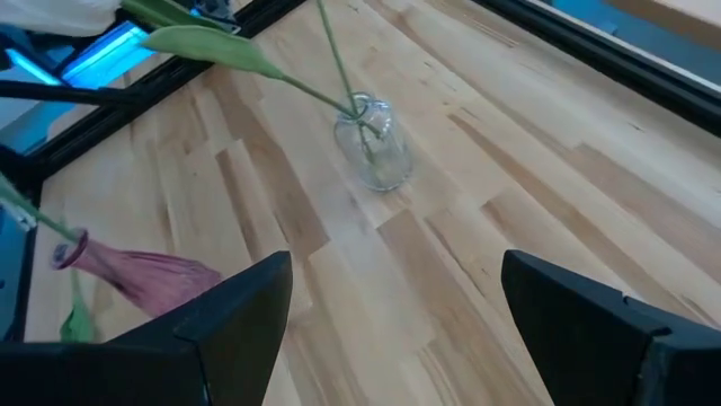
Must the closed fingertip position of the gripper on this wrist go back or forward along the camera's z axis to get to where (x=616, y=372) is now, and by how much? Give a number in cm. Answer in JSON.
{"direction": "back", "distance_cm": 4.4}

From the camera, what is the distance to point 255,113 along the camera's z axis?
0.536 m

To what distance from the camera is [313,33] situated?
588 mm

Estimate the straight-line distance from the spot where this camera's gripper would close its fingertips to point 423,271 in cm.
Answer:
22.8

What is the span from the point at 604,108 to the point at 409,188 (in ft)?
0.656

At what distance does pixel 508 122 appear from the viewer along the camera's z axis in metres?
0.376

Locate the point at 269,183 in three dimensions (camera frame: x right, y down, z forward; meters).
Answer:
(-0.120, -0.026, 0.452)

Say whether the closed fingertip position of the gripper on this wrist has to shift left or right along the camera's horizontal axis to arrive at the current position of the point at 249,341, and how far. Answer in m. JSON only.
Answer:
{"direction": "left", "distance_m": 0.036}

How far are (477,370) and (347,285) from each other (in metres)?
0.134

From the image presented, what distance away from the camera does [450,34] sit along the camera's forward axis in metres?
0.474

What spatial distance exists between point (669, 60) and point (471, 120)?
195 millimetres

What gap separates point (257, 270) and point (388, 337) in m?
0.245

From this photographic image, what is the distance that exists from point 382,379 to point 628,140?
29.8 cm

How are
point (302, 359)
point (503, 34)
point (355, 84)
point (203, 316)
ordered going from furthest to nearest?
point (355, 84) > point (503, 34) > point (302, 359) > point (203, 316)

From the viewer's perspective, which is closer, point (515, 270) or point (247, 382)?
point (247, 382)

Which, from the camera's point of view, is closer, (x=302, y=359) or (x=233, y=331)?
(x=233, y=331)

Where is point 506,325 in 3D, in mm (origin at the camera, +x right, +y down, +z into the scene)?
(109, 94, 284)

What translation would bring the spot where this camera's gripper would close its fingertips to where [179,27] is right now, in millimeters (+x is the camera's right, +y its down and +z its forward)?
(-102, -105, 68)

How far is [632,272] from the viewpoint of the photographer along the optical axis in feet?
0.894

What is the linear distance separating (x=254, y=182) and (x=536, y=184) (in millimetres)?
325

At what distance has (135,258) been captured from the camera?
32.4 cm

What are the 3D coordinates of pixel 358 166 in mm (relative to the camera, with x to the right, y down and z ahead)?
(-8, -38, 366)

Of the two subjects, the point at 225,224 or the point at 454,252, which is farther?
the point at 225,224

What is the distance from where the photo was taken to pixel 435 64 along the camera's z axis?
1.493 ft

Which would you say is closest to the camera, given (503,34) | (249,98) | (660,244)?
(660,244)

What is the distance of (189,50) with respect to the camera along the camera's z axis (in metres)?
0.181

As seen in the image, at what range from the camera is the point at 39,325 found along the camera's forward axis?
466mm
